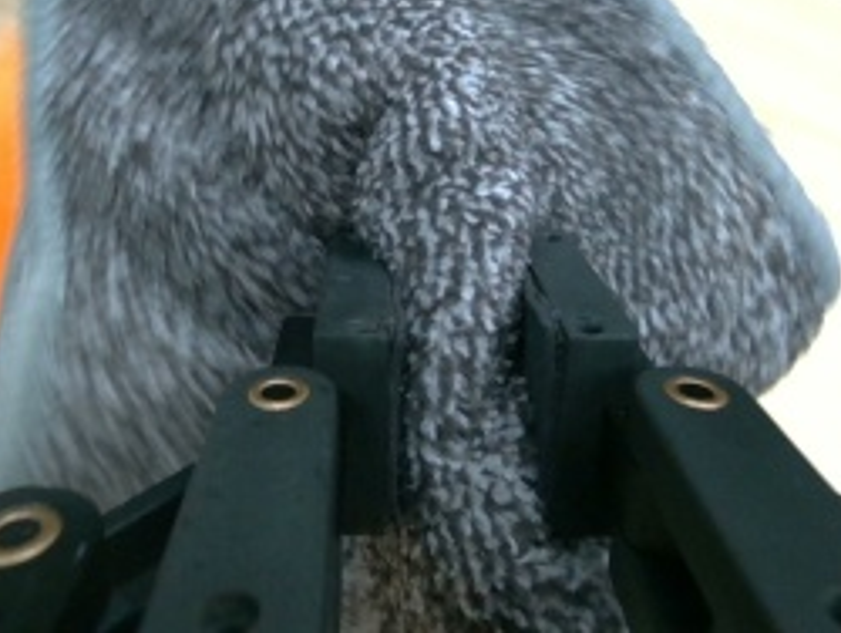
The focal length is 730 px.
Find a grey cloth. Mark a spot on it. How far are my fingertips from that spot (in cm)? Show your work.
Where the fingertips would meet: at (436, 284), depth ≈ 11.2 cm
Grey cloth: at (408, 79), depth ≈ 8.9 cm
Ahead = object depth - fingertip depth = 8.9 - 11.2 = -2.3 cm
Right of the fingertips ≈ -0.5 cm
Down from the fingertips ≈ -2.7 cm
Straight-line distance = √(ahead² + right² + down²) = √((-2.3)² + (-0.5)² + (-2.7)²) = 3.6 cm
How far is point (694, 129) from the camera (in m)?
0.096
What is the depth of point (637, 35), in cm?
9.9
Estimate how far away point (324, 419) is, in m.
0.066
